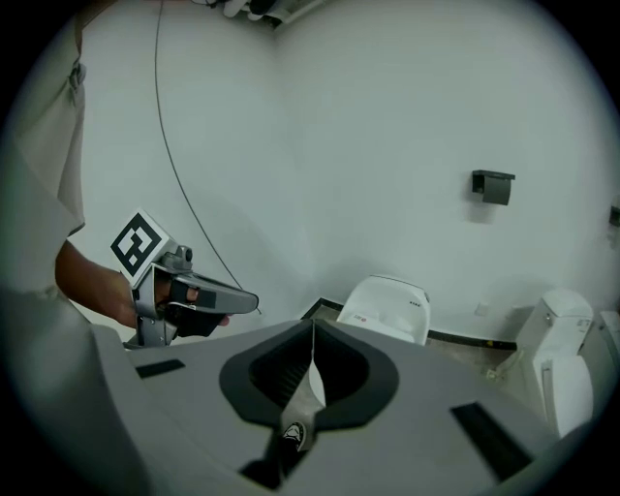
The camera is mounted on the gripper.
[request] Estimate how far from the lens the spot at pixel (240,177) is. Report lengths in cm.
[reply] 66.9 centimeters
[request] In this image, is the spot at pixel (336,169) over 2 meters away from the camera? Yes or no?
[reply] no
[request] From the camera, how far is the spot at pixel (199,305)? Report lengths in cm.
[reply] 12.9 centimeters
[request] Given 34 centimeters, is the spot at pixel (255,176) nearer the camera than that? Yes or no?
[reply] no
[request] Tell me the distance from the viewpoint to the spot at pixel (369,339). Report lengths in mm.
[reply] 73 millimeters
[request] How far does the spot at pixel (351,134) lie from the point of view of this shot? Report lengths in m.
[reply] 0.664 meters
